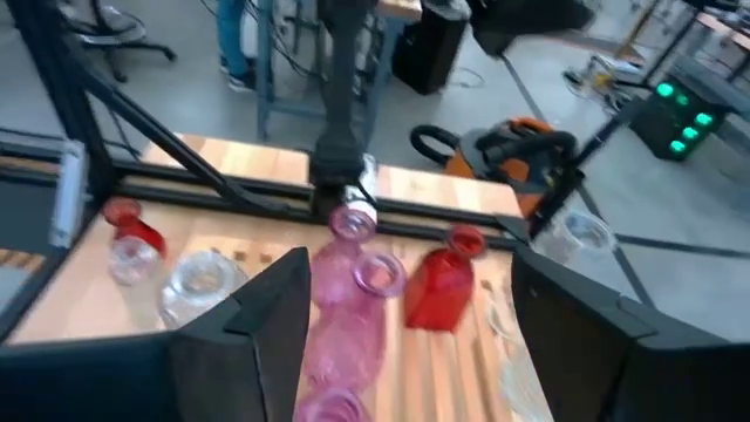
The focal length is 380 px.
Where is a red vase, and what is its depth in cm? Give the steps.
Location: (441, 281)
Edges: (416, 270), (472, 286)
Apparent size = √((472 − 416)² + (286 − 270)²) = 58 px
Actual size ≈ 5.2 cm
Distance = focal length × actual size ÷ apparent size = 380 × 5.2 ÷ 58 = 34.1 cm
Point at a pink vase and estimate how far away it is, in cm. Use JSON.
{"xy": [345, 347], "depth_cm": 28.8}
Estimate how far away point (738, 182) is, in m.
2.963
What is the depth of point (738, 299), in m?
2.051
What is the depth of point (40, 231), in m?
0.543
